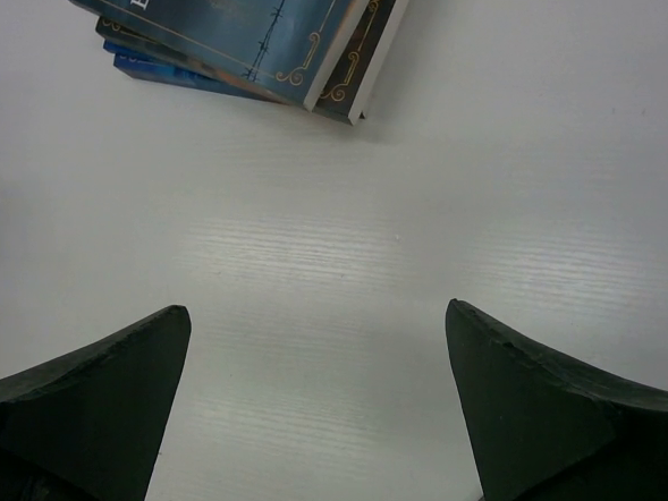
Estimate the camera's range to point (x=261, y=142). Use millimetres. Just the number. 340
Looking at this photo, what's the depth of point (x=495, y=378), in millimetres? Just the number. 105
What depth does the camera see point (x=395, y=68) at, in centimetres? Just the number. 32
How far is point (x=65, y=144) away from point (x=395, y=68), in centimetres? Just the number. 29
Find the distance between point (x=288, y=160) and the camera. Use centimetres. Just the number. 33
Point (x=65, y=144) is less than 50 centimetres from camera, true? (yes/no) yes
